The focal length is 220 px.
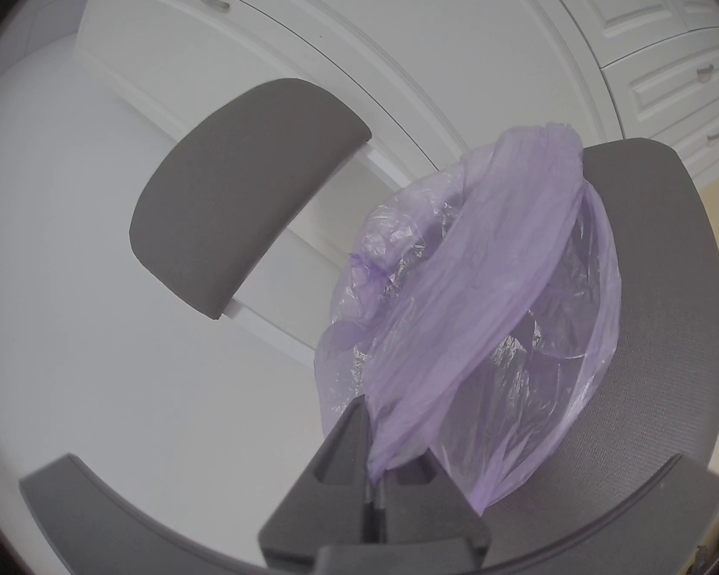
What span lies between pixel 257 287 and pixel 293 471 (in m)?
0.584

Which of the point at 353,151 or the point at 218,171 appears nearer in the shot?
the point at 218,171

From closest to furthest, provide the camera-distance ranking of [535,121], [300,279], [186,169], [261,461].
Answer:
[186,169] < [535,121] < [261,461] < [300,279]

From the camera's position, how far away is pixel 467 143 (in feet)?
1.139

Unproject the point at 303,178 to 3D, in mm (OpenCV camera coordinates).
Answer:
(-79, -151, 286)

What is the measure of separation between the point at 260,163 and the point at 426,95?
0.304 m

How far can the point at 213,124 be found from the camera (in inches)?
9.45

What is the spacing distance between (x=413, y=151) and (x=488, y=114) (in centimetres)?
15.9

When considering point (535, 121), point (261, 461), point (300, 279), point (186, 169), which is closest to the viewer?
point (186, 169)

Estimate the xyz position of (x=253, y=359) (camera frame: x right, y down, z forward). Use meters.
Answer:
(-0.316, 0.212, 0.609)

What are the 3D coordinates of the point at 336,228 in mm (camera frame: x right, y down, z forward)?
(-61, -155, 572)

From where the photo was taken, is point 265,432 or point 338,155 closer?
point 338,155

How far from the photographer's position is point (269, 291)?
2.351ft

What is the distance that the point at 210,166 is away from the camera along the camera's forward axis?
0.785ft

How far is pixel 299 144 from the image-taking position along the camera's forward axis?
0.281m

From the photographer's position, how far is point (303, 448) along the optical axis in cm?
58.1

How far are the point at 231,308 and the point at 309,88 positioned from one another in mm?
369

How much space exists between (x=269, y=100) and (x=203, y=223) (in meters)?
0.215

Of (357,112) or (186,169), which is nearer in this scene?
(186,169)

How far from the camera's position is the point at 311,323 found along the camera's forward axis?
770mm

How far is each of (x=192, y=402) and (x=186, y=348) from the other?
0.140m

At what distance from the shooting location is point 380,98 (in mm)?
323

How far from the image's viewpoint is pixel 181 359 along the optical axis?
477 mm
